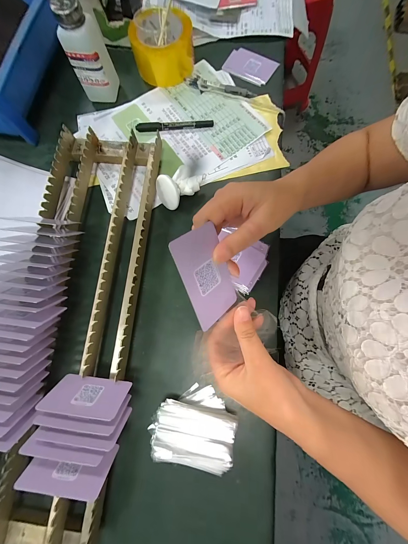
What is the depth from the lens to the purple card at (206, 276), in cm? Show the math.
Edge pixels: (189, 231), (223, 315)
True size across the view ≈ 8.1 cm
Size in pixels = √((223 - 189)² + (315 - 231)²) = 91 px
Focal length ≈ 220 px
Distance = focal length × true size / size in pixels = 220 × 8.1 / 91 = 19.6 cm
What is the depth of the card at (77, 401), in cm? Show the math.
Edge pixels: (35, 408), (131, 382)
True size across the view ≈ 11.3 cm
Size in pixels = √((131 - 35)² + (408 - 382)²) = 99 px
Distance = focal length × true size / size in pixels = 220 × 11.3 / 99 = 25.1 cm
